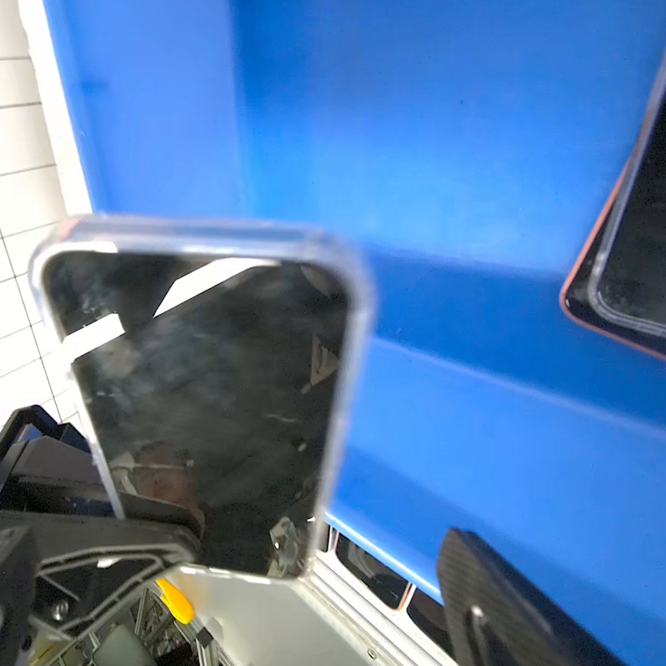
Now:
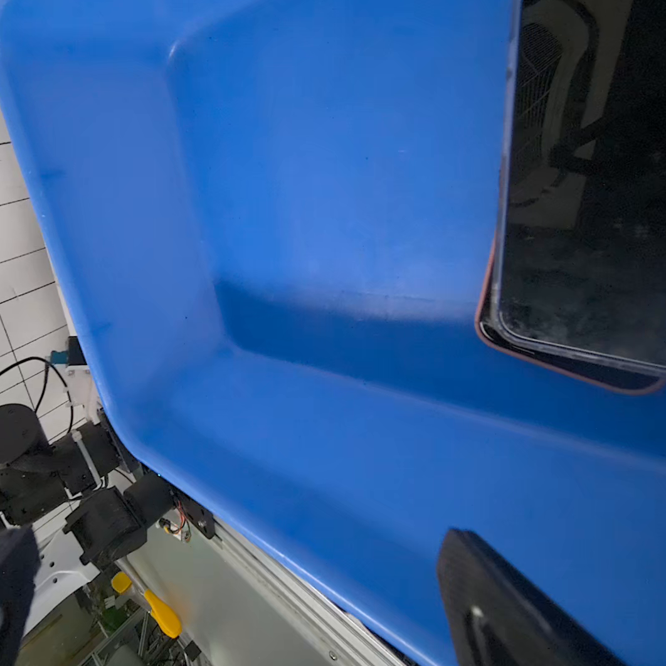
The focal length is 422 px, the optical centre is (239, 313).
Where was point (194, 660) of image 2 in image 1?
[205, 646]
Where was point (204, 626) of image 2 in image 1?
[218, 613]
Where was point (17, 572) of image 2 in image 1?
on the gripper
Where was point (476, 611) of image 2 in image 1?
on the gripper
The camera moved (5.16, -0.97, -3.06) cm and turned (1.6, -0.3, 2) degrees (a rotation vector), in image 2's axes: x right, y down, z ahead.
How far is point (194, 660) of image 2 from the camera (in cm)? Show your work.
Same point in image 1: (205, 646)
Lens distortion: small, but non-square pixels can throw off triangulation
Depth: about 89.4 cm
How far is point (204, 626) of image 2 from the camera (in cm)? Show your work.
Same point in image 1: (218, 613)
Lens distortion: small, but non-square pixels can throw off triangulation
Depth: about 77.9 cm
